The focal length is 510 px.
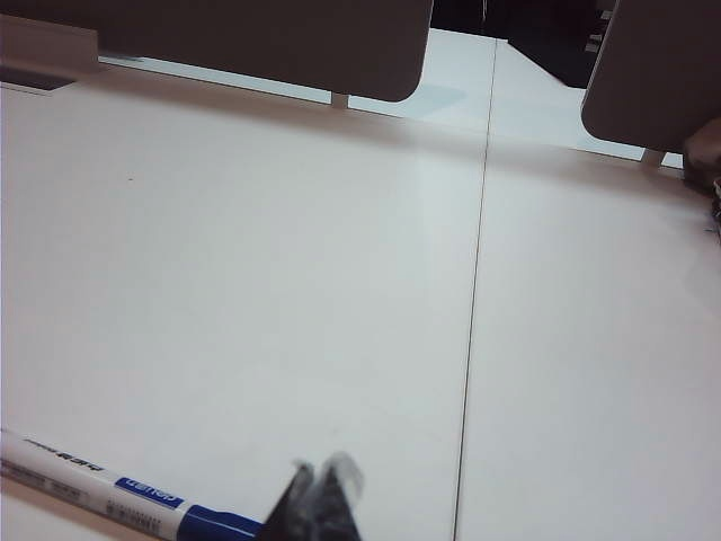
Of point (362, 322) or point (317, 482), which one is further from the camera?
point (362, 322)

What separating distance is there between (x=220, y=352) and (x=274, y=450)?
74 millimetres

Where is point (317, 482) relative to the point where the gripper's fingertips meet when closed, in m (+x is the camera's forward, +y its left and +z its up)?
(0.139, 0.014, -0.061)

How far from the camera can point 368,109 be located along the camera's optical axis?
697 millimetres

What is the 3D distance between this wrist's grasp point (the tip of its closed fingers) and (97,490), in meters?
0.158

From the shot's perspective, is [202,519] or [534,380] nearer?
[202,519]

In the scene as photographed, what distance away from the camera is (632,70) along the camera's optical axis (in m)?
0.576

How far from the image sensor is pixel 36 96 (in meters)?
0.595

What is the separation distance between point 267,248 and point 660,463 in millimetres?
284

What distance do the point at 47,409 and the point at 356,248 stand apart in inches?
9.02

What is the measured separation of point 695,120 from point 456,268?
0.396 meters

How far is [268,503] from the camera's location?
0.224m

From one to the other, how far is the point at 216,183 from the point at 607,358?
13.78 inches

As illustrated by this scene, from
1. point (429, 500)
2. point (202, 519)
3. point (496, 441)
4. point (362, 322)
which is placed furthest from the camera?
point (362, 322)

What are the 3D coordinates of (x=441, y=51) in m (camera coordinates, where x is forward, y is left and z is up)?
(1.076, -0.155, 0.455)

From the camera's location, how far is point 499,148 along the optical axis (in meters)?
0.633

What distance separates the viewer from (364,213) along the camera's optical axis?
45.4 centimetres

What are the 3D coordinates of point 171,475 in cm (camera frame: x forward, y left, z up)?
(23.0, 8.7, -9.2)

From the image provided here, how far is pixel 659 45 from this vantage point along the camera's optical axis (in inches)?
21.84

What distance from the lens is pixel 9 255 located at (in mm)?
346

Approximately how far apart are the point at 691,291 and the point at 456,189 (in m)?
0.221

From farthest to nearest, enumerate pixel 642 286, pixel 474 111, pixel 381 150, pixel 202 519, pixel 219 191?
pixel 474 111 → pixel 381 150 → pixel 219 191 → pixel 642 286 → pixel 202 519

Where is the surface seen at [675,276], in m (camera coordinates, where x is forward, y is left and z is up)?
(0.426, -0.255, -0.006)

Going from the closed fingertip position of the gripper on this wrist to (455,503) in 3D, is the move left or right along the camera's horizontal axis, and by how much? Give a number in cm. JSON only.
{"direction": "right", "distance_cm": 4.9}

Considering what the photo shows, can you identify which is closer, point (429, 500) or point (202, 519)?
point (202, 519)

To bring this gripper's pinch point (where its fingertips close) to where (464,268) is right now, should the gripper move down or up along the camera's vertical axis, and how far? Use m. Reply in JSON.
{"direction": "up", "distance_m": 0.037}

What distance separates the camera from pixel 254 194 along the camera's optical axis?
0.460 metres
